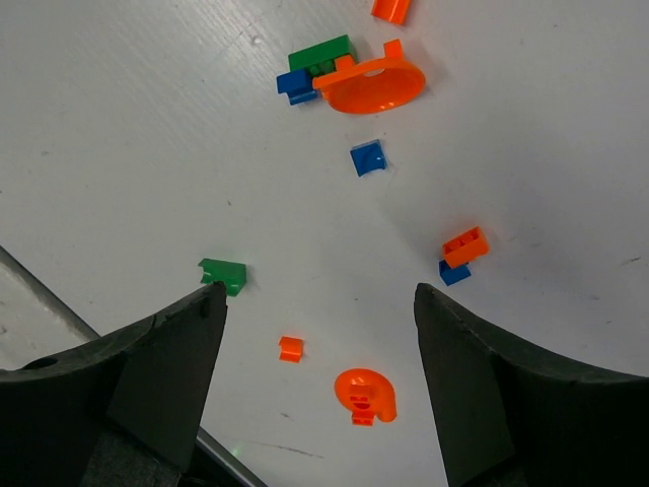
1. What gripper opening do I need for one of the loose bricks?
1.8 cm
2. Give me the range from the camera to the loose bricks.
a: 9.0 cm b: 22.2 cm c: 14.1 cm d: 34.8 cm
b
